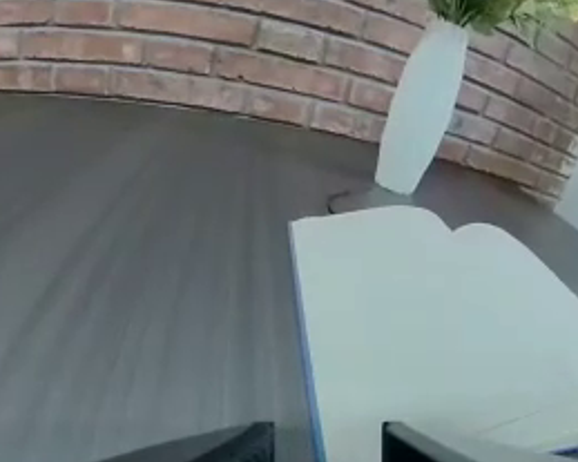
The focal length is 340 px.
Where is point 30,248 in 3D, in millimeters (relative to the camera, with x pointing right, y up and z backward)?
(-163, -8, -188)

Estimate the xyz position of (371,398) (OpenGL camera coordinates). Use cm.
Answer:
(3.8, -7.9, -14.3)

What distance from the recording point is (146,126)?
45.2 centimetres

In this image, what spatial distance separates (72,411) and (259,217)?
198mm

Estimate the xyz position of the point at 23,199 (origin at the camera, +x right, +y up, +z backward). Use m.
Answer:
(-0.209, 0.029, -0.234)

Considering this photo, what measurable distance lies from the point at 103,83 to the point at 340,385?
640 millimetres

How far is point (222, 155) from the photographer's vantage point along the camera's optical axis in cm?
39.8

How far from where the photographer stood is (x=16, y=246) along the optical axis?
18.6cm

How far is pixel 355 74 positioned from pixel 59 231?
55.2cm

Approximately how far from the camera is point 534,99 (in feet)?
2.056

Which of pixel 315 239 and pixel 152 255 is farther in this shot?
pixel 315 239

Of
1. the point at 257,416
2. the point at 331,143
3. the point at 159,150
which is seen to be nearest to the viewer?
the point at 257,416

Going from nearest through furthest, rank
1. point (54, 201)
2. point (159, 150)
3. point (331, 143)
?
point (54, 201)
point (159, 150)
point (331, 143)

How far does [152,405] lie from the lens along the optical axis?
0.123 metres

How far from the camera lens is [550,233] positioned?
1.456ft

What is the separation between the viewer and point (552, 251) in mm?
372

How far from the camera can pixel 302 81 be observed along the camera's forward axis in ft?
1.940

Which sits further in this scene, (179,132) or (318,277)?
(179,132)

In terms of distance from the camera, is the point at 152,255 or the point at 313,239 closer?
the point at 152,255

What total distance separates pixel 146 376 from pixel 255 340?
0.056 m

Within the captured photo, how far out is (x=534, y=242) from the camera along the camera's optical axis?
0.384 meters

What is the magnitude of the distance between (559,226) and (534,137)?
29.9 centimetres

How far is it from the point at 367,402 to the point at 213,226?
16.9cm
